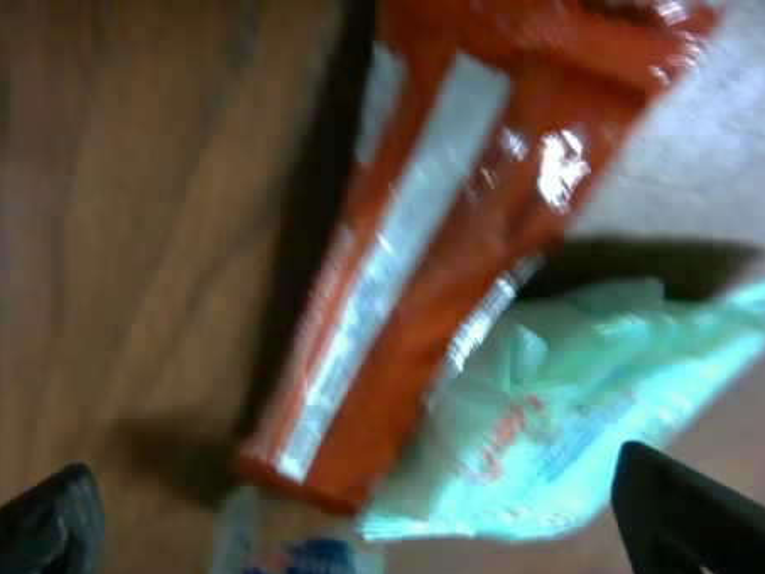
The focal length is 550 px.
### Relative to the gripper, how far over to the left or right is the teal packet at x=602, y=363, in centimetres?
right: 6.0 centimetres

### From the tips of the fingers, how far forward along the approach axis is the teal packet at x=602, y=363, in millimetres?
approximately 38 millimetres

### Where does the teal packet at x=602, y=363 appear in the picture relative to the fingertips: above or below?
above

